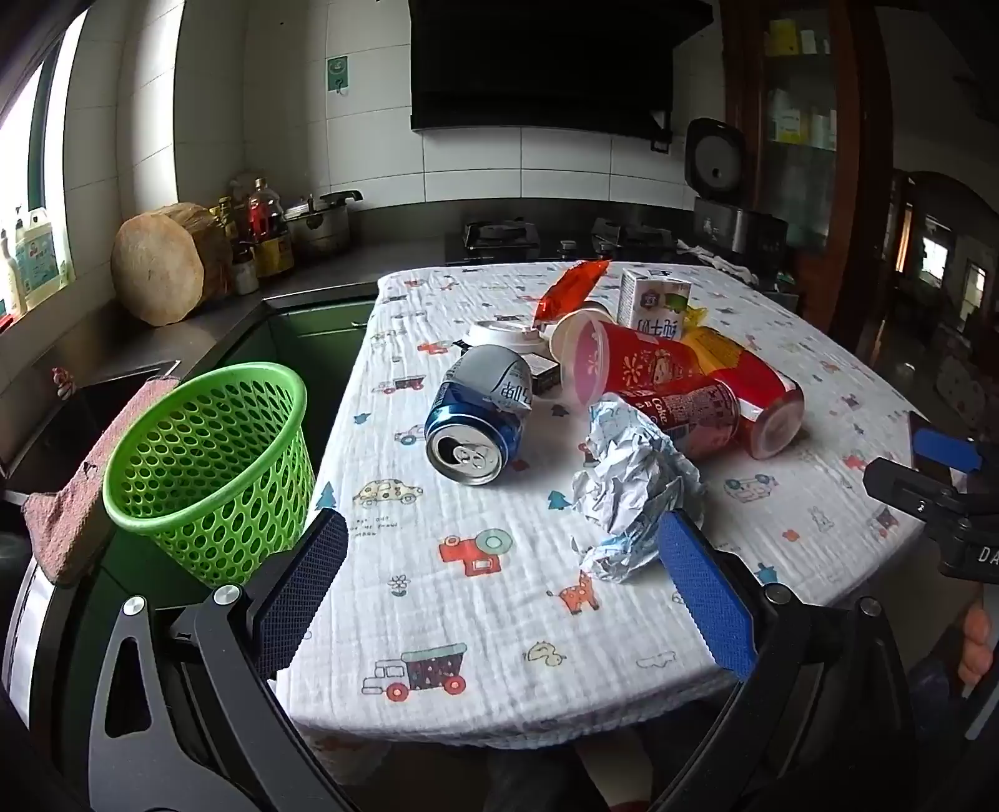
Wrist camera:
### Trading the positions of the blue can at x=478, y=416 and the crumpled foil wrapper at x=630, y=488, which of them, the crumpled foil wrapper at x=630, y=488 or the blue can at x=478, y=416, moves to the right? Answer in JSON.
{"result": "the blue can"}

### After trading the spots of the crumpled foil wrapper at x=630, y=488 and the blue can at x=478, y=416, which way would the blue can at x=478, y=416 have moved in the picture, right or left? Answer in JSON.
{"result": "right"}

